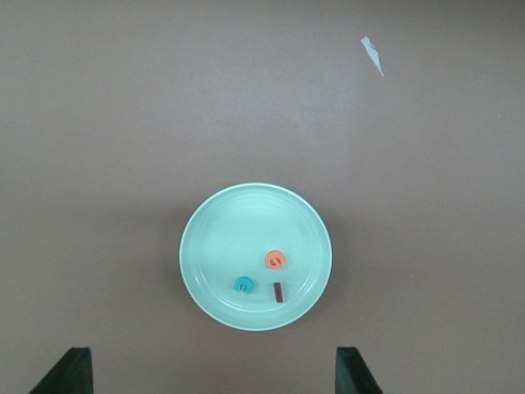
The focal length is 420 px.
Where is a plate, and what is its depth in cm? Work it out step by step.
Position in the image: (255, 248)
Opposite edges: (179, 256), (331, 256)
Span in pixels = 331 - 179 = 152 px
Physical span ≈ 19.6 cm
Distance = focal length × physical span / span in pixels = 420 × 19.6 / 152 = 54.2 cm
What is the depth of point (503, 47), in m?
0.515
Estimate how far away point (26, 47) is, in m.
0.531
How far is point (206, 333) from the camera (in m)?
0.575
